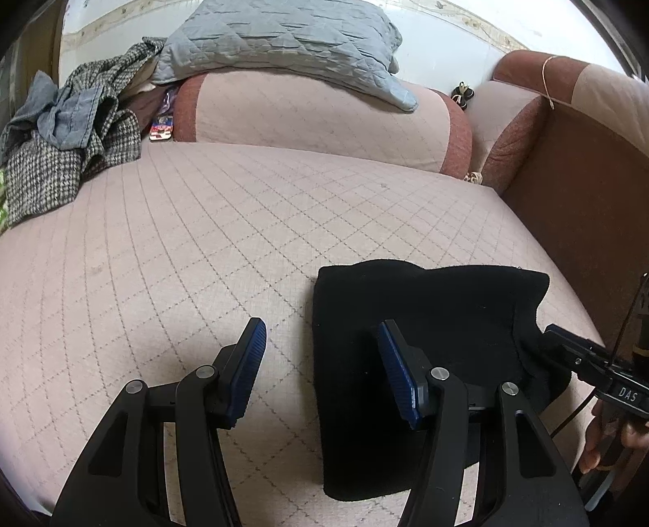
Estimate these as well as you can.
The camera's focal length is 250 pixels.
Operator: I'm wondering how far the spot at column 386, row 182 is from the spot at column 484, row 273. Use centimetres. No need to be exact.
Robot: I get 30 cm.
Operator: From where this photo was taken, how far away is the back cushion near column 316, row 116 (centimetres)? No need to be exact.
Robot: Somewhere near 49 cm.
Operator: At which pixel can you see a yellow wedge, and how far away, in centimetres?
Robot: I can't find the yellow wedge in this picture.
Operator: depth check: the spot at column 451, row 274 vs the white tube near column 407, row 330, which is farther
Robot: I can't find the white tube in this picture.
